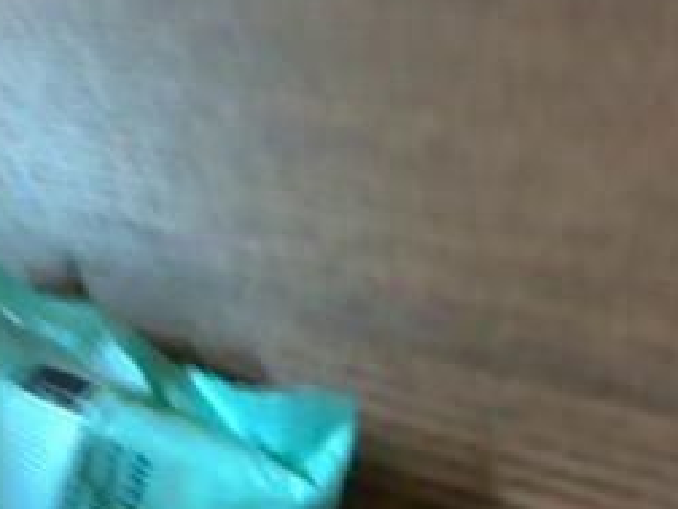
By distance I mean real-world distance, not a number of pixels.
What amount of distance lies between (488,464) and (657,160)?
4.5 cm

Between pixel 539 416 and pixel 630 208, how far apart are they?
0.03 metres

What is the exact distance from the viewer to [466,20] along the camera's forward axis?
0.433 feet

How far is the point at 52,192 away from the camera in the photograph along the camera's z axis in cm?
14.5

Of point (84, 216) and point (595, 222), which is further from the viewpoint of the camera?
point (84, 216)

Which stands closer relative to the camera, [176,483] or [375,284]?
[176,483]

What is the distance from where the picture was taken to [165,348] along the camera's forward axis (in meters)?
0.14

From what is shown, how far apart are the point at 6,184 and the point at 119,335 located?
5.1cm

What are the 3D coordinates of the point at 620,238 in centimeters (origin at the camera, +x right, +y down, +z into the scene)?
(3.5, -0.2, 12.1)

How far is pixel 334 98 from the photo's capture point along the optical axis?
13.5cm

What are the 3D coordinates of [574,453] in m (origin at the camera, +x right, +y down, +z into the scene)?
(0.029, 0.025, 0.117)

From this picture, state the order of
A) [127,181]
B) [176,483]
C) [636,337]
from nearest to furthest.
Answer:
[176,483], [636,337], [127,181]

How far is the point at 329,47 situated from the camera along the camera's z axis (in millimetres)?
137

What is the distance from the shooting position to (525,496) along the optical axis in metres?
0.12

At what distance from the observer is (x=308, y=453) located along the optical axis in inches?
4.03

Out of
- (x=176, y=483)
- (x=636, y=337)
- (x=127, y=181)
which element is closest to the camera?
(x=176, y=483)

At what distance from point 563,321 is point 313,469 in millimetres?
40

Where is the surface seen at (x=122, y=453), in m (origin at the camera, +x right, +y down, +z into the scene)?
(-0.024, 0.023, 0.096)

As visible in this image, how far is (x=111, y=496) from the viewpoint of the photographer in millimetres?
96

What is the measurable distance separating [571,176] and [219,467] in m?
0.06

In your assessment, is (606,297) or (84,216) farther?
(84,216)

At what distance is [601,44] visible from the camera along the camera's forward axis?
12.6 cm

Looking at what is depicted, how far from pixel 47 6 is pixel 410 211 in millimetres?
78
